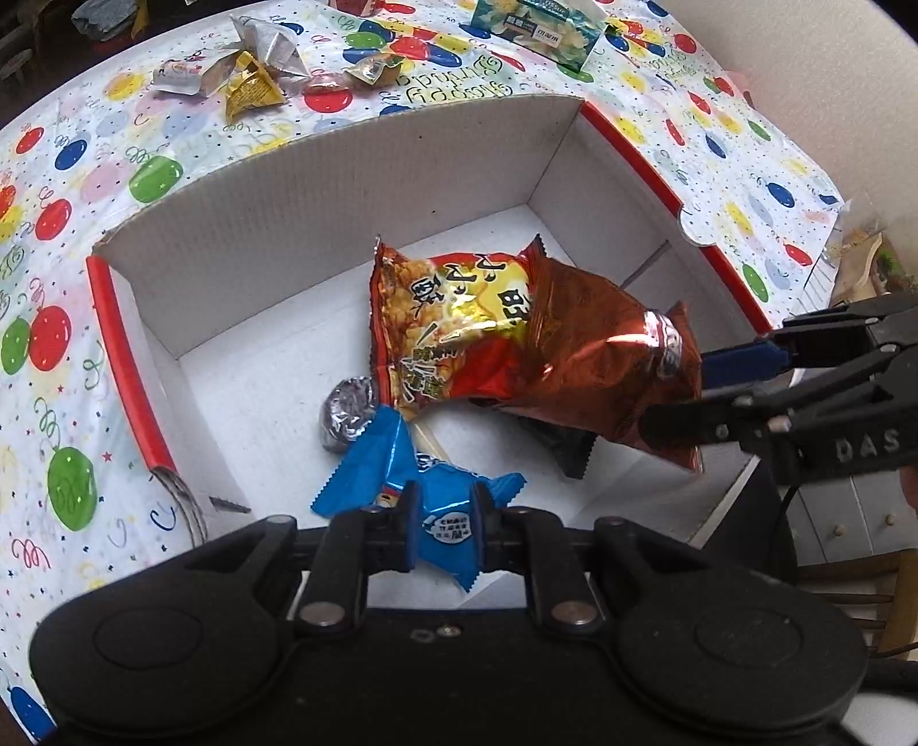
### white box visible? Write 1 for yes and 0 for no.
1

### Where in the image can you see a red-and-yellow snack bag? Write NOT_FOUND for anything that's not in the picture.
(446,320)

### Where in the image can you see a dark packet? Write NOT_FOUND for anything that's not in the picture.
(559,454)

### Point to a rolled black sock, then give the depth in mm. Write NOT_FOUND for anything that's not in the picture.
NOT_FOUND

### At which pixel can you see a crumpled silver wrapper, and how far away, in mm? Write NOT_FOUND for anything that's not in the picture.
(347,411), 200 mm

